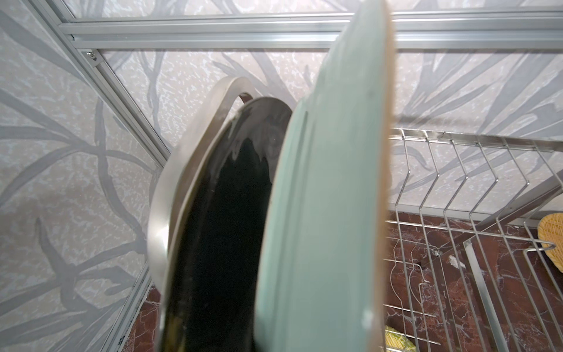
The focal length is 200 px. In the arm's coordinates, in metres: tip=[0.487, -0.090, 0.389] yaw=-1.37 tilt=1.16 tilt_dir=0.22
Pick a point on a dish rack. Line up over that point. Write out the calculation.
Dish rack: at (476, 280)
Where the gripper would land: (287, 335)
Error right in the image ≈ 0.274 m
Error up in the image ≈ 0.049 m
Image right, in the arm's axes = (cos(yaw), sin(yaw)) = (cos(-1.37), sin(-1.37)) = (0.199, -0.980)
Image up, in the arm's axes = (-sin(yaw), cos(yaw)) = (0.980, 0.199)
Move = error right × image right + error up × image up = 0.274 × (0.199, -0.980) + 0.049 × (0.980, 0.199) = (0.103, -0.259) m
Target = tip + move = (0.487, -0.090) + (0.103, -0.259) = (0.590, -0.349) m
Distance to move = √(0.103² + (-0.259)²) = 0.279 m
Already lined up (within 0.02 m)? 0.279 ≥ 0.02, so no
